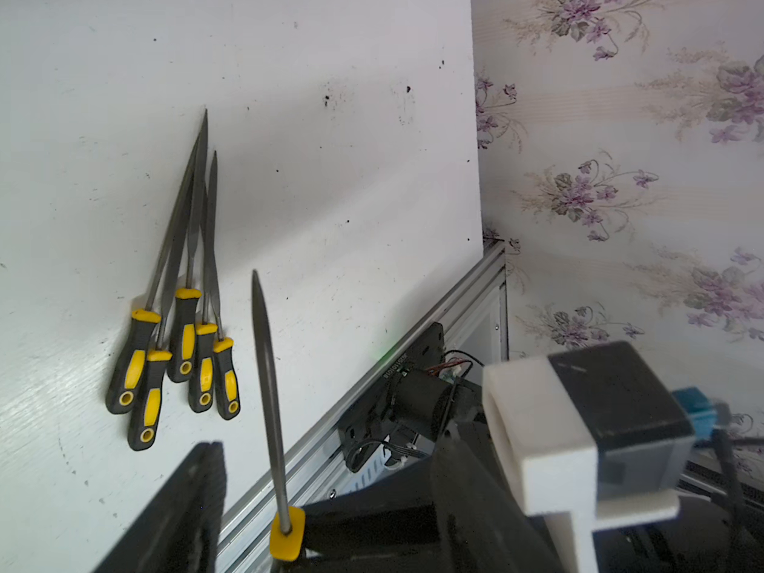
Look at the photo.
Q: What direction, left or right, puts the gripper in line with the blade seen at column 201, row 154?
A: left
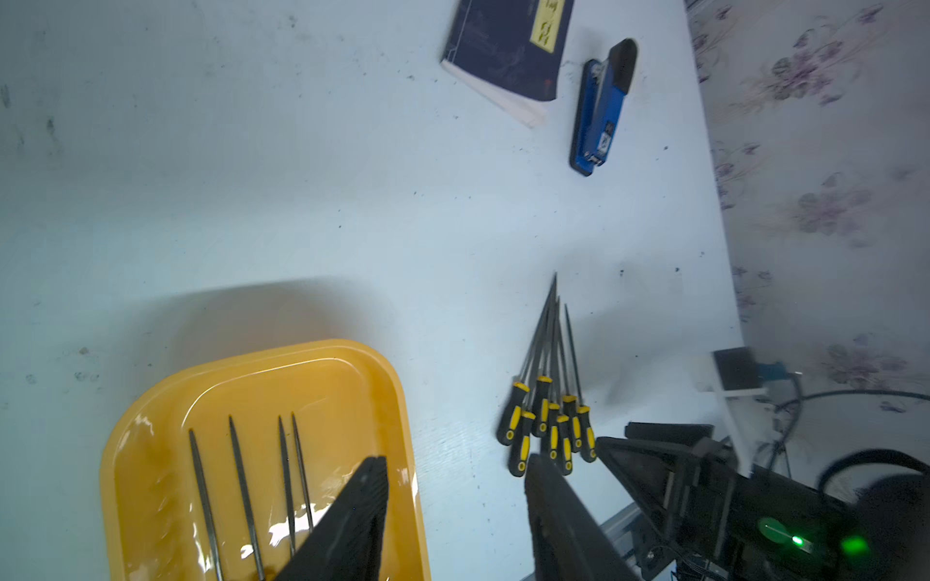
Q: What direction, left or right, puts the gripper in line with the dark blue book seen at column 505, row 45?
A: right
